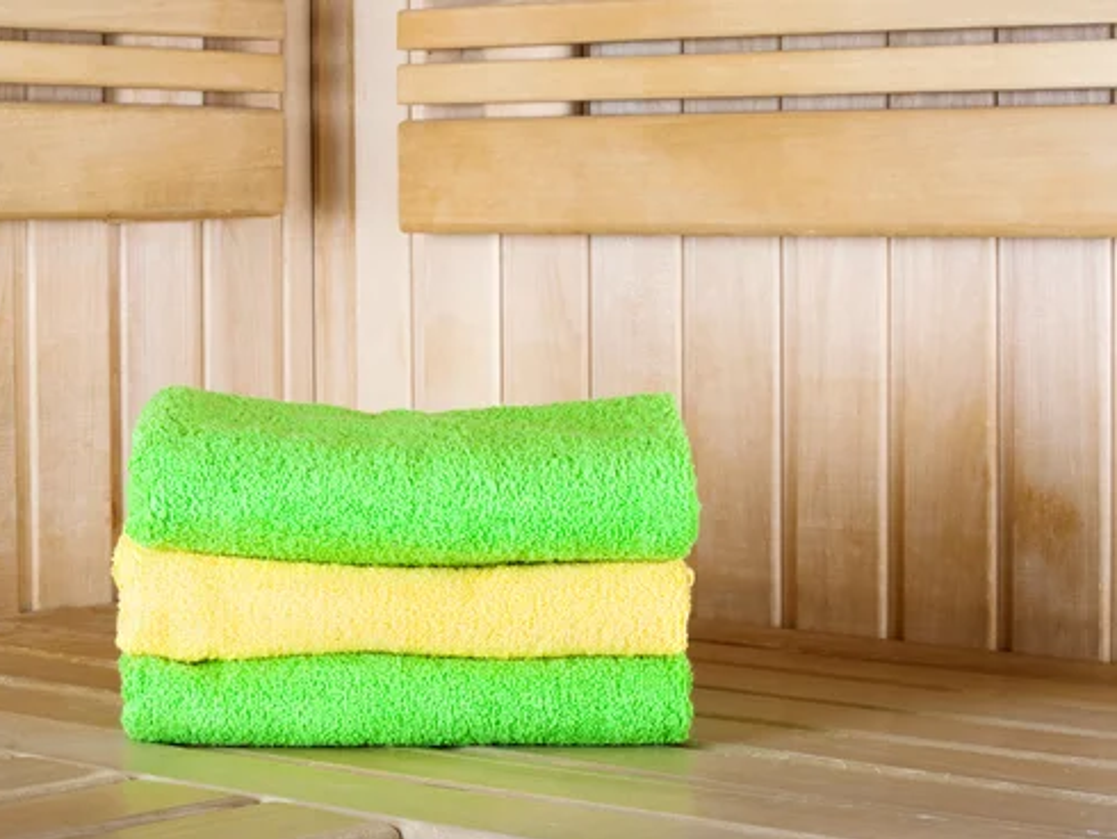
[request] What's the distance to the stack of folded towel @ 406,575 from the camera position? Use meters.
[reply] 2.05
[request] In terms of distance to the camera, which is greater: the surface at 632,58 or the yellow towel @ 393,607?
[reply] surface at 632,58
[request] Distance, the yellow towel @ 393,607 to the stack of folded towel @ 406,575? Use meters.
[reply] 0.02
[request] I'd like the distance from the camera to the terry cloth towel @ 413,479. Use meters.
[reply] 2.04
